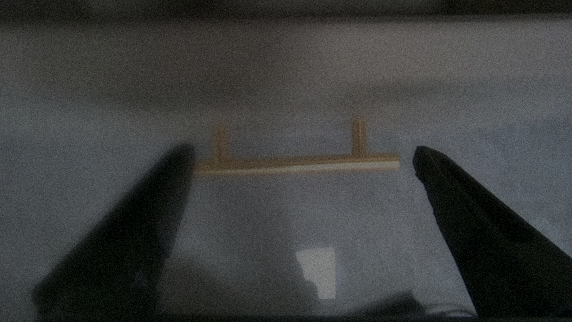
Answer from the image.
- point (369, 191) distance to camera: 61cm
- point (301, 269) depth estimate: 60cm
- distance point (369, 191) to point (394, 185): 5cm
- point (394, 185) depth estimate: 61cm
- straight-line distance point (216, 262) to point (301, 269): 18cm
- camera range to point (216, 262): 60cm
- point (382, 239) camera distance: 62cm
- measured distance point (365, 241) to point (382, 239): 4cm
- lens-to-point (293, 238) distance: 60cm
